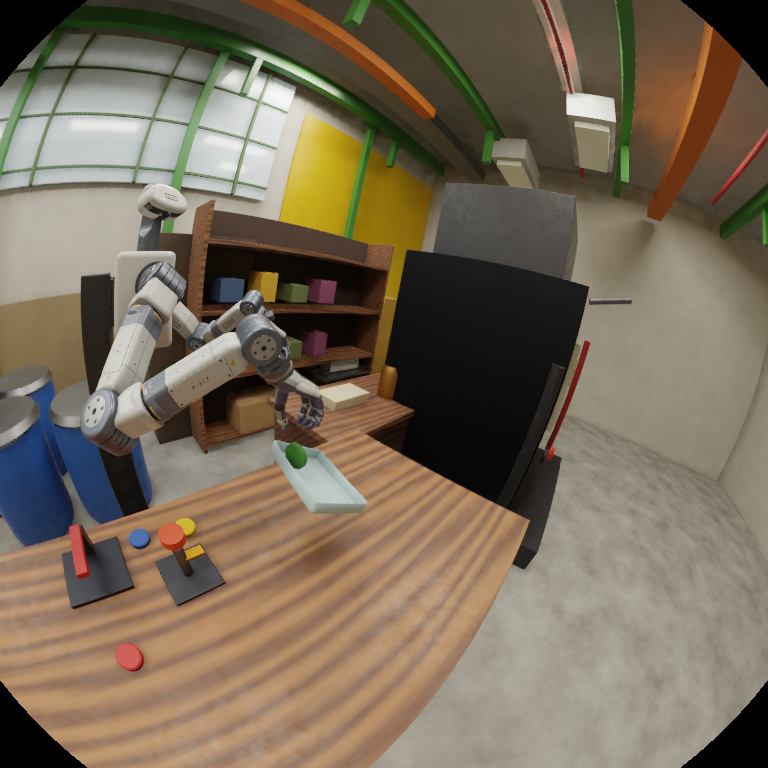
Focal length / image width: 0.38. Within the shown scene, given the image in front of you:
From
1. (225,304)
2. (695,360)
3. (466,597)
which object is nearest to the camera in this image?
(466,597)

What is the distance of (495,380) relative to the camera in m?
1.515

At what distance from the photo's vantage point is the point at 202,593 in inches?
16.25

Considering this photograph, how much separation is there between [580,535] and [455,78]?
4.462 metres

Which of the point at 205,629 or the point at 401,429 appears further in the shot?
the point at 401,429

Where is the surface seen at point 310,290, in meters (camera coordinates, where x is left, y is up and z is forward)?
(0.651, 0.828, 2.445)

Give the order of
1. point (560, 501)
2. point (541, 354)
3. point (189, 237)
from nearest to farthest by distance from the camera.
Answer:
point (541, 354), point (189, 237), point (560, 501)

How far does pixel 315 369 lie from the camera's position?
285.4cm

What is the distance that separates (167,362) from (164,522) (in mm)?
1647

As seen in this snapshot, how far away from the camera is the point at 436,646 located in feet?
1.372

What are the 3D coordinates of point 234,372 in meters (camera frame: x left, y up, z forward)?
(0.238, 0.018, 0.424)

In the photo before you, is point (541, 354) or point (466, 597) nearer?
point (466, 597)

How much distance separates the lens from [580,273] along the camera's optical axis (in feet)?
12.803

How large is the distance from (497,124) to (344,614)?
4901 mm

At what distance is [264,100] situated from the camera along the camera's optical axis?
6.652ft

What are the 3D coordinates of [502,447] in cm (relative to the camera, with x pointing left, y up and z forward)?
(-67.3, -36.1, 154.3)

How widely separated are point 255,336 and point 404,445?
166.6 cm

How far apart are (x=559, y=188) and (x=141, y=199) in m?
5.792

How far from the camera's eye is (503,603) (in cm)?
118.5

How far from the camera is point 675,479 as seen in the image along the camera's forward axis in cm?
258.2

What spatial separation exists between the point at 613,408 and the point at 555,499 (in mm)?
3036

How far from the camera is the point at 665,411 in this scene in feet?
10.763
